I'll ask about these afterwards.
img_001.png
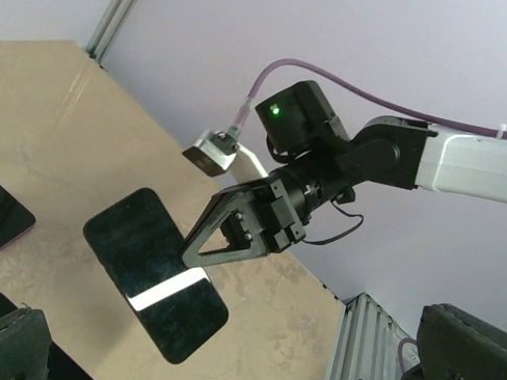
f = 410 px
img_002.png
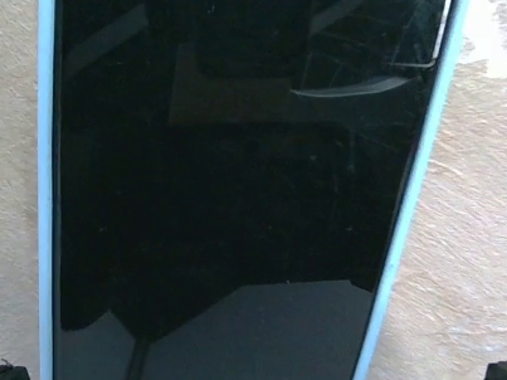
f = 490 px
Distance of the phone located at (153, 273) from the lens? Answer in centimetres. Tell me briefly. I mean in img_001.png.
The depth of the phone located at (153, 273) is 34cm.
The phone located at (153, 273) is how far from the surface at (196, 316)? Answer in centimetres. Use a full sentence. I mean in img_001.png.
In the real scene, the surface at (196, 316) and the phone located at (153, 273) are separated by 5cm, point to point.
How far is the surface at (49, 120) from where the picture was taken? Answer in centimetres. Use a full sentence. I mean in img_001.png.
The range from the camera to the surface at (49, 120) is 55cm.
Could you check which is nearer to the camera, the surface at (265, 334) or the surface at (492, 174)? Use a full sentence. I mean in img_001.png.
Depth-wise, of the surface at (265, 334) and the surface at (492, 174), the nearer is the surface at (492, 174).
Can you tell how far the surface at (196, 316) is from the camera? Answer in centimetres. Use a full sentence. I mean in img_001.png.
The distance from the camera to the surface at (196, 316) is 36cm.
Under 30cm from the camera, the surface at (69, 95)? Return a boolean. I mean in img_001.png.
False
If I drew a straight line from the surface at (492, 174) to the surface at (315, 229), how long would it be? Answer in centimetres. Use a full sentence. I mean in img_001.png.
From the surface at (492, 174) to the surface at (315, 229) it is 46cm.
